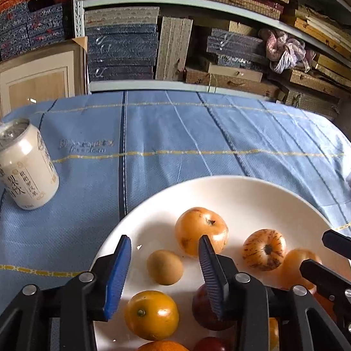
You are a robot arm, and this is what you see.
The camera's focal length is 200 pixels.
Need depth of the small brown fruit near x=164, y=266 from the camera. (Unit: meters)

About 0.138 m.

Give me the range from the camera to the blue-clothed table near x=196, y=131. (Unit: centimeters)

Estimated at 30.8 cm.

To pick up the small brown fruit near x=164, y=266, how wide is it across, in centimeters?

My estimate is 2.9 cm.

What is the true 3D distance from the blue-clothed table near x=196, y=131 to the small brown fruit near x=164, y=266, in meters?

About 0.232 m.

